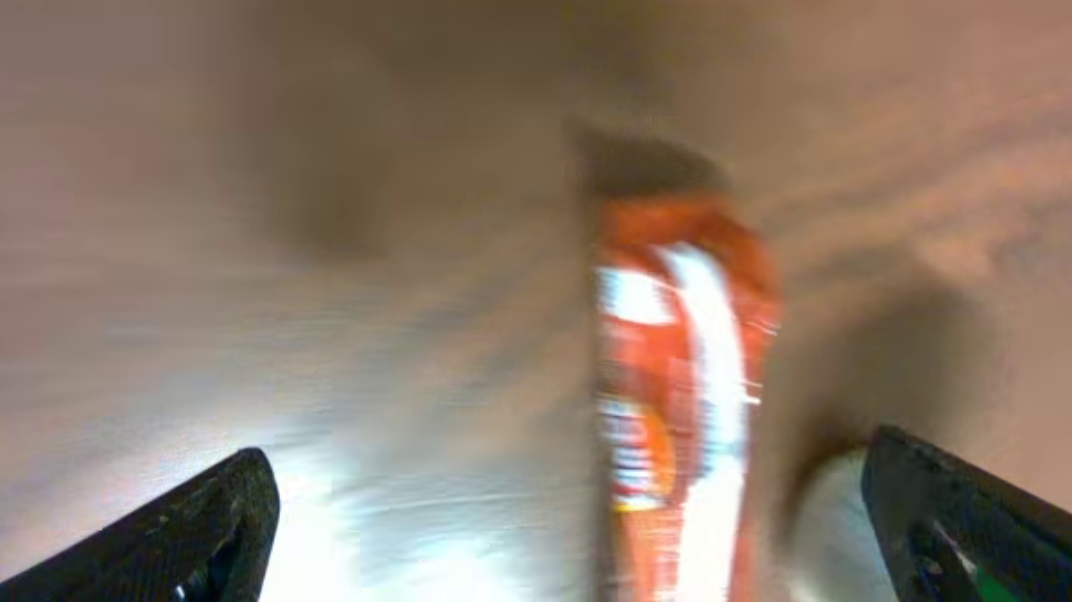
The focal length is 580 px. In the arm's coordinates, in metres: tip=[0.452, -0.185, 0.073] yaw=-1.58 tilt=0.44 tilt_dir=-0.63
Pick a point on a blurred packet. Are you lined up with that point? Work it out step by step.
Blurred packet: at (685, 369)
Spot straight below the gripper: (483, 374)
Gap right in the picture ≈ 0.051 m
Gap up in the picture ≈ 0.005 m
Picture right, in the arm's axes = (cos(yaw), sin(yaw)) = (cos(-1.58), sin(-1.58)) = (-0.009, -1.000)
Picture up, in the arm's axes = (-sin(yaw), cos(yaw)) = (1.000, -0.009)
Move = gap right × picture right + gap up × picture up = 0.051 × (-0.009, -1.000) + 0.005 × (1.000, -0.009) = (0.005, -0.051) m
Target = tip + move = (0.452, -0.185) + (0.005, -0.051) = (0.457, -0.236) m
Distance to move = √(0.005² + (-0.051)²) = 0.051 m
Lined up (within 0.02 m)? 0.051 ≥ 0.02, so no
